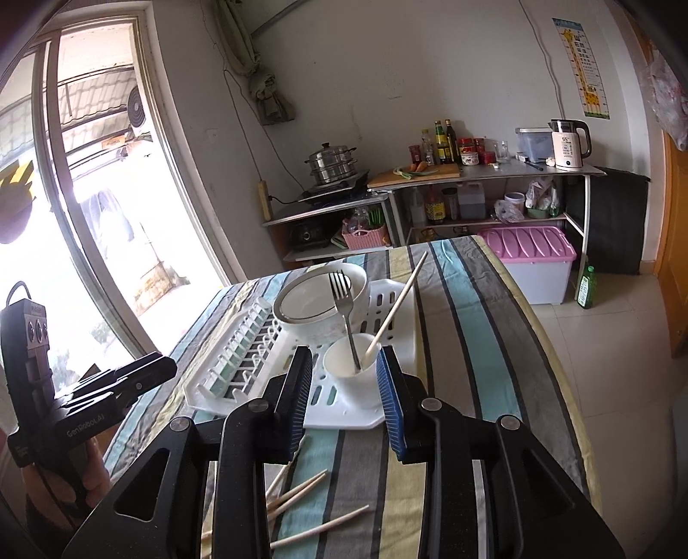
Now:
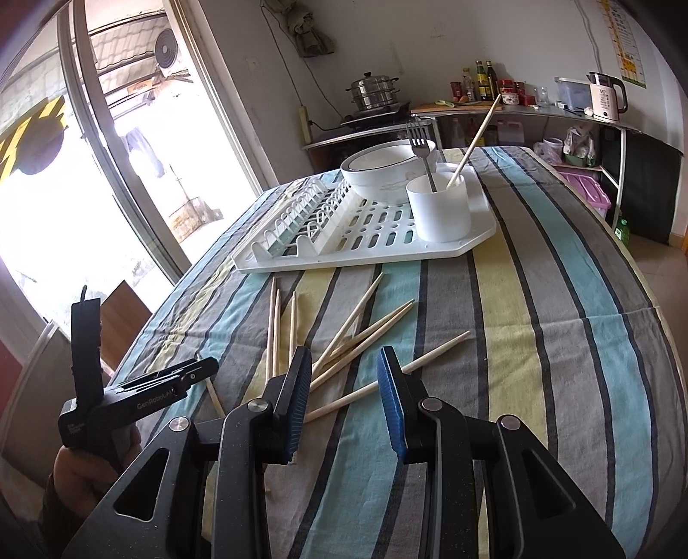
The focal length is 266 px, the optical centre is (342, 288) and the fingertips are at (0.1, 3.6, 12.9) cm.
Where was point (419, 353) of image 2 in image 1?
[327, 519]
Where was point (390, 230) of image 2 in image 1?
[317, 384]
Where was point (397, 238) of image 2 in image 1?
[321, 396]
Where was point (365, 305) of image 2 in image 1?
[288, 471]
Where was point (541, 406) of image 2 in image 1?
out of view
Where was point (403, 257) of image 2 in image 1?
[322, 426]
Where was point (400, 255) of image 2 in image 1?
[319, 426]
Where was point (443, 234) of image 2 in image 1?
[360, 404]
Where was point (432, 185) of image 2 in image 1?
[353, 350]
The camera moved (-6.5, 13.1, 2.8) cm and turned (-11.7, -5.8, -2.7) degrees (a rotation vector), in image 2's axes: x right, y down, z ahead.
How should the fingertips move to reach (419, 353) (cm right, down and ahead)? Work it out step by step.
Same point in image 1: (327, 519)
Lens distortion: too large to triangulate
Depth by eye ≈ 20.0 cm
Right of the camera ≈ 6.2 cm
Down from the camera ≈ 5.1 cm
Offset = (right, down, depth) - fingertips = (6.2, 5.1, 20.0) - (0.1, 3.6, 12.9) = (6.1, 1.5, 7.1) cm
Between the fingers? no
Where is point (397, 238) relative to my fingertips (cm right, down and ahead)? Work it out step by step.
Same point in image 1: (321, 396)
Lens distortion: too large to triangulate
Depth by eye ≈ 31.4 cm
Right of the camera ≈ 6.7 cm
Down from the camera ≈ -6.0 cm
Offset = (right, down, depth) - fingertips = (6.7, -6.0, 31.4) - (0.1, 3.6, 12.9) = (6.6, -9.6, 18.5) cm
Between the fingers? no
